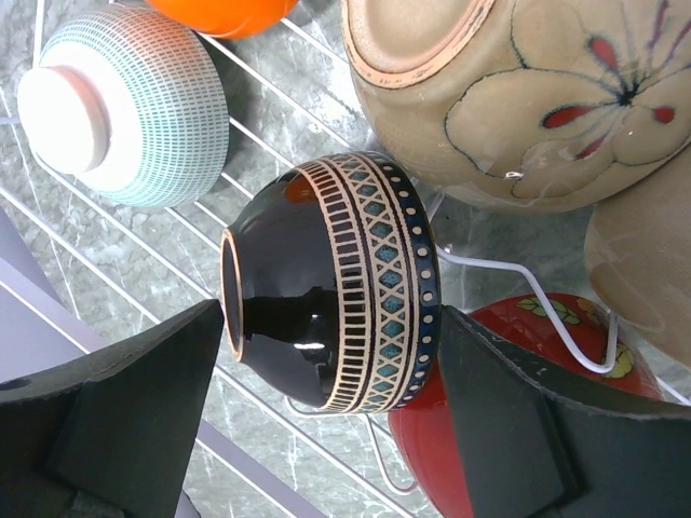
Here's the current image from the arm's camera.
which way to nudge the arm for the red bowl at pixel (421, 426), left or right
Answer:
Right
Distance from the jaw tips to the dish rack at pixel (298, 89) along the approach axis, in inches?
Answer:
5.4 inches
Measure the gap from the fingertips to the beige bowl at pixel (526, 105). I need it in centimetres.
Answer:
9.0 centimetres
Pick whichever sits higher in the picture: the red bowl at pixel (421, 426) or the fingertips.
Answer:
The fingertips
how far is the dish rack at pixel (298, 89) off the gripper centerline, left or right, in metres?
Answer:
Left: 0.021 metres
